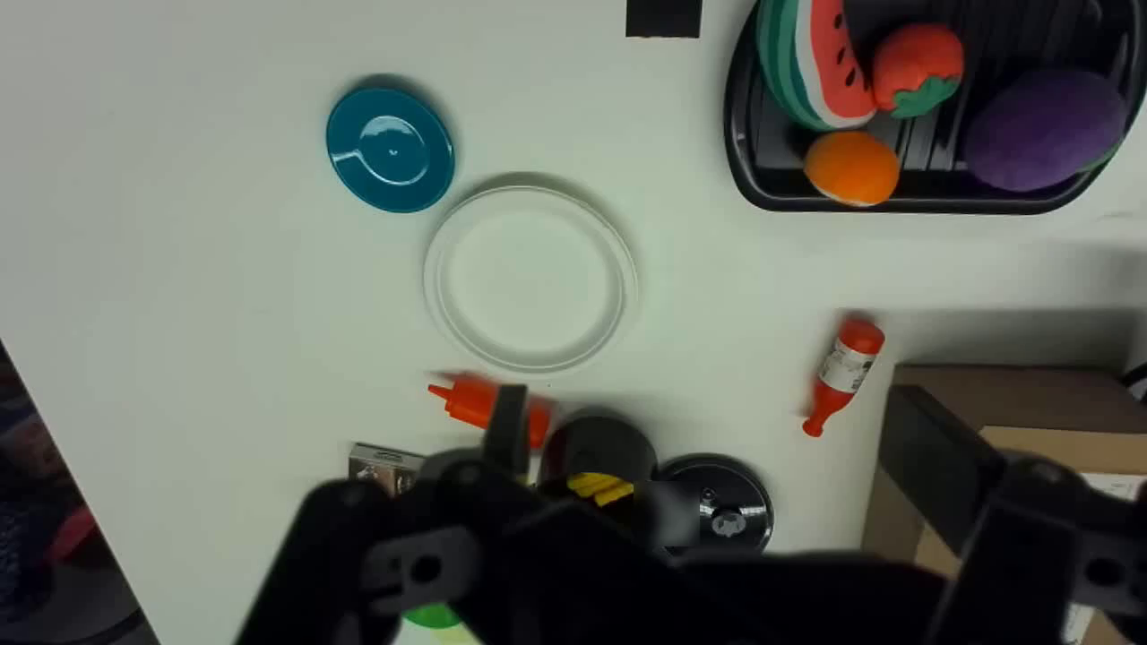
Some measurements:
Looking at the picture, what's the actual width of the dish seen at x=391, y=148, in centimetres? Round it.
approx. 10 centimetres

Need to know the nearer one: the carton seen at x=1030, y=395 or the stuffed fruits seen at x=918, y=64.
the stuffed fruits

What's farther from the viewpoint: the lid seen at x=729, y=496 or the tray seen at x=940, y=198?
the lid

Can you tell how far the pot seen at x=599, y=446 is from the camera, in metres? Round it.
approx. 0.57 metres

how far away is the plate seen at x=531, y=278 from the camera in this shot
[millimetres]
approx. 551 millimetres

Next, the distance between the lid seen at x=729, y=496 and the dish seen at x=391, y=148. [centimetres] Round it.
approx. 44 centimetres

